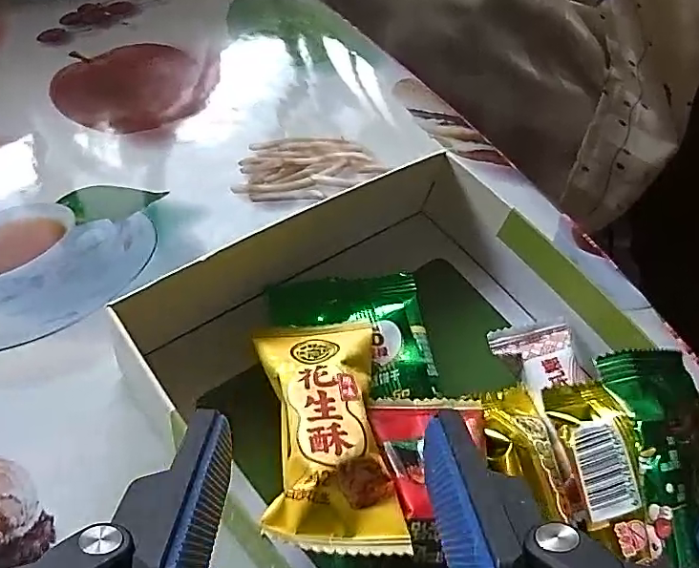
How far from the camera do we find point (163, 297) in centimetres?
17.1

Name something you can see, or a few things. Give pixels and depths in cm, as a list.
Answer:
- yellow peanut-crisp pack (328, 449): 14.6 cm

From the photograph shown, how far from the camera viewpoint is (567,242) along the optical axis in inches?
10.55

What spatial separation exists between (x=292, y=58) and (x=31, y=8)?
0.595 ft

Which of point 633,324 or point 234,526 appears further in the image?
point 633,324

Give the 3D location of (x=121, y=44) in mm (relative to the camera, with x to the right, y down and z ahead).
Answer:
(-129, -138, 299)

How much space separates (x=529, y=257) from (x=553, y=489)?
0.306 feet

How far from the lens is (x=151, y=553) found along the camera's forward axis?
7.4 cm

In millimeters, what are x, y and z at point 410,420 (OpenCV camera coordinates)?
(18, 41, 173)

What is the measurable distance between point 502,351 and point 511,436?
0.127 feet

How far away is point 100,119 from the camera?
0.841 ft

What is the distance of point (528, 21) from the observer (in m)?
0.511

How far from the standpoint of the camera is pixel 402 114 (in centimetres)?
30.1

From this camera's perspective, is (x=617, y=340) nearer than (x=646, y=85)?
Yes

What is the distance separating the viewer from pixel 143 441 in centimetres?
17.2

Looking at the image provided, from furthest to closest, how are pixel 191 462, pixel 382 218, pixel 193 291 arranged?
pixel 382 218, pixel 193 291, pixel 191 462

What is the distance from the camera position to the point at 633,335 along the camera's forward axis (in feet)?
0.649

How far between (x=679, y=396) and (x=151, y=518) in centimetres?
15.8
